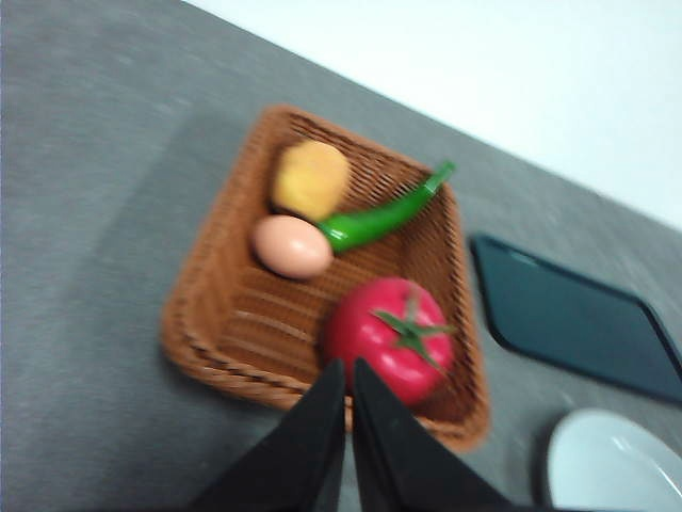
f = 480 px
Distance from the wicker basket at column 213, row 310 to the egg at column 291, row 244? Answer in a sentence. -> In the real scene, the egg at column 291, row 244 and the wicker basket at column 213, row 310 are separated by 7.5 cm, point to point.
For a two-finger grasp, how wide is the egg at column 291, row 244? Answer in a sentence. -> The span of the egg at column 291, row 244 from edge to edge is 4.1 cm.
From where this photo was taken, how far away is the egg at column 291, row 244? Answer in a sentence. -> The distance from the camera to the egg at column 291, row 244 is 34.3 cm.
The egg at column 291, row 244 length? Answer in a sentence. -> At full length, the egg at column 291, row 244 measures close to 6.0 cm.
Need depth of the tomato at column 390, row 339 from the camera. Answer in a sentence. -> From where the picture was taken, the tomato at column 390, row 339 is about 28.4 cm away.
